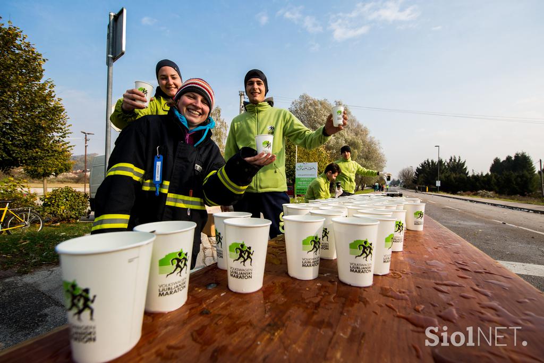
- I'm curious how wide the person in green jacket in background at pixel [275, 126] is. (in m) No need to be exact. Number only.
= 0.67
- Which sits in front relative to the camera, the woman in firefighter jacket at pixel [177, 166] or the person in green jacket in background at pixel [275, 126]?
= woman in firefighter jacket
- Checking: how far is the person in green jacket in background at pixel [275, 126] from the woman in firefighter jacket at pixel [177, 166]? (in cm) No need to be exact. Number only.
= 75
